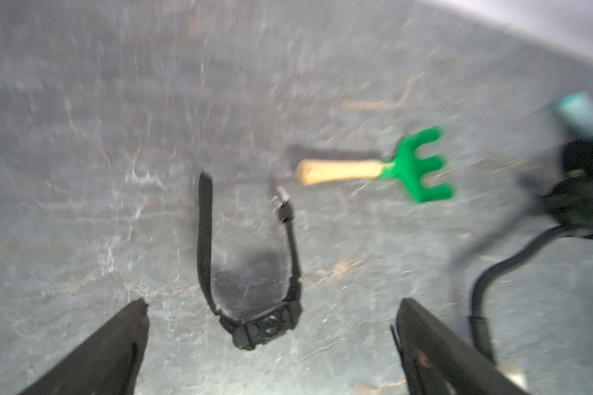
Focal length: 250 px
Prompt: What's the approach-axis offset to the black watch at pixel 269,325 from the fingertips, in inches?
Response: 2.3

Prompt: Figure out if the end effector must move up or down in its own image frame to point at the black watch at pixel 269,325.
Response: down

